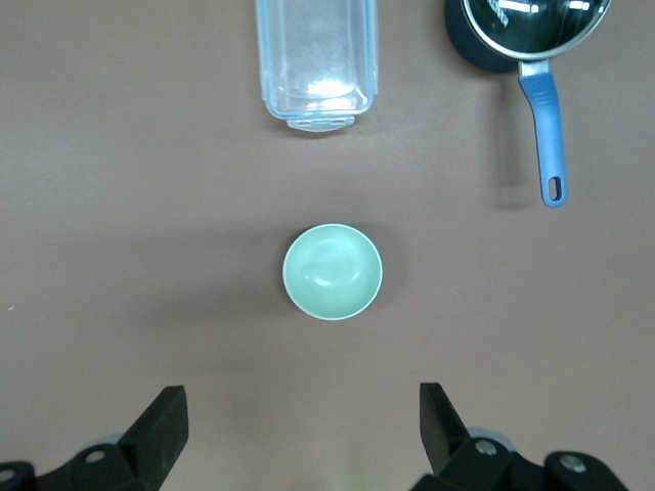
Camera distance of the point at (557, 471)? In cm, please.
Approximately 9.3 centimetres.
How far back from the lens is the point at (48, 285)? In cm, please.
Approximately 59.4 centimetres.
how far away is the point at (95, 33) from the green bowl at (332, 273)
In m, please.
Approximately 0.461 metres.
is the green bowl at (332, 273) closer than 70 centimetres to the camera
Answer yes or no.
Yes.
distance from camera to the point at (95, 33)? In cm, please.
Approximately 52.8 centimetres.
